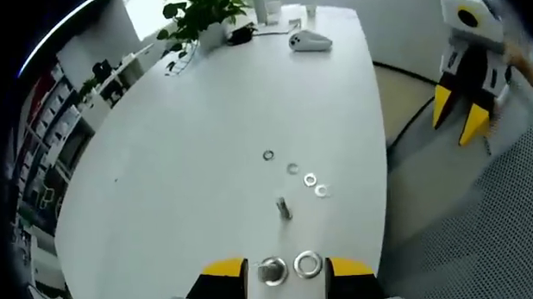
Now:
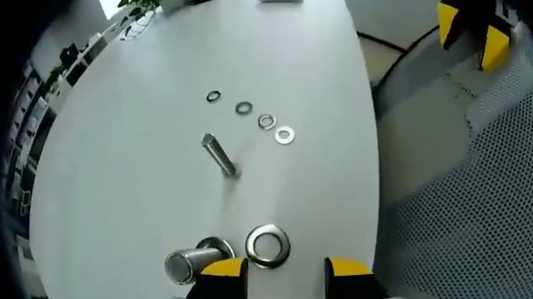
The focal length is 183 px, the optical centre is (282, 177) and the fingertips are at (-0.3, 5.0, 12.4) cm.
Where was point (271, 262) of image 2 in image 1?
[309, 275]
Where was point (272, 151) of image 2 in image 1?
[314, 202]
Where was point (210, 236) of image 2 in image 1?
[271, 256]
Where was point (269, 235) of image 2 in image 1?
[309, 257]
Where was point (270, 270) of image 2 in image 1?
[306, 281]
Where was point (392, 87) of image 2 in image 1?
[404, 144]
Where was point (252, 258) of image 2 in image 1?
[296, 272]
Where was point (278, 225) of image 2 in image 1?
[315, 251]
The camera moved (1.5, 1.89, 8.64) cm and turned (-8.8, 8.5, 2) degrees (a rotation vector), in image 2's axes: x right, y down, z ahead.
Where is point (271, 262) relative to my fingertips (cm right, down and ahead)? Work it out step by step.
Match in image 1: (309, 275)
Lens distortion: too large to triangulate
Depth ≈ 13.7 cm
Right of the camera ≈ -0.9 cm
Down from the camera ≈ 6.9 cm
Offset = (right, down, depth) − fingertips = (-0.9, 6.9, 13.7) − (-0.3, 5.0, 12.4) = (-0.6, 1.9, 1.3) cm
Between the fingers? no
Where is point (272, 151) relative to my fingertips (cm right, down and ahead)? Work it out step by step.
Match in image 1: (314, 202)
Lens distortion: small
Corrected for the turn = (314, 202) rotated by (8.8, -8.5, -2) degrees = (287, 173)
Shift in y = 173 − 151 = 22 px
Pixels from centre = 173 − 177 = -4 px
Depth = (focal length × move down − pixels from centre × move ahead) ÷ shift = (183 × 1.89 − (-4) × 8.64) ÷ 22 = (345.87 − (-34.56)) ÷ 22 = 380.43 ÷ 22 = 17.3 cm
Right of the camera = (x − centre x) × depth ÷ focal length = (272 − 282) × 17.3 ÷ 183 = -0.9 cm
Down from the camera = (y − centre y) × depth ÷ focal length = (151 − 177) × 17.3 ÷ 183 = -2.5 cm
Offset = (right, down, depth) − fingertips = (-0.9, -2.5, 17.3) − (-0.3, 5.0, 12.4) = (-0.6, -7.5, 4.9) cm
Between the fingers? no
